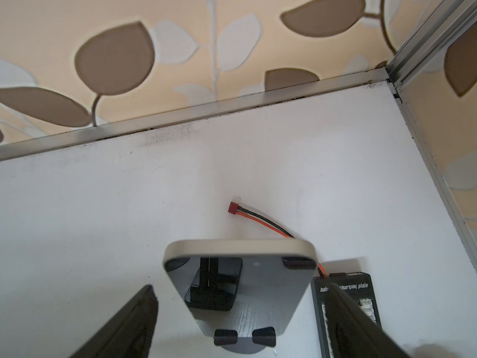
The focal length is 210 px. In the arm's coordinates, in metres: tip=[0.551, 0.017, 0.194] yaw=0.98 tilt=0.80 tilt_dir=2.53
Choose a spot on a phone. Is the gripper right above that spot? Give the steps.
Phone: pixel (238, 254)
Spot straight below the gripper: (238, 291)
Error right in the image ≈ 0.000 m
Error up in the image ≈ 0.017 m
Image right, in the arm's axes = (cos(yaw), sin(yaw)) = (cos(0.98), sin(0.98)) = (0.557, 0.830)
Image up, in the arm's axes = (-sin(yaw), cos(yaw)) = (-0.830, 0.557)
Move = error right × image right + error up × image up = 0.000 × (0.557, 0.830) + 0.017 × (-0.830, 0.557) = (-0.014, 0.009) m
New position = tip + move = (0.551, 0.017) + (-0.014, 0.009) = (0.537, 0.026) m
Length of the move = √((-0.014)² + 0.009²) = 0.017 m
Lined up (within 0.02 m)? 0.017 < 0.02, so yes
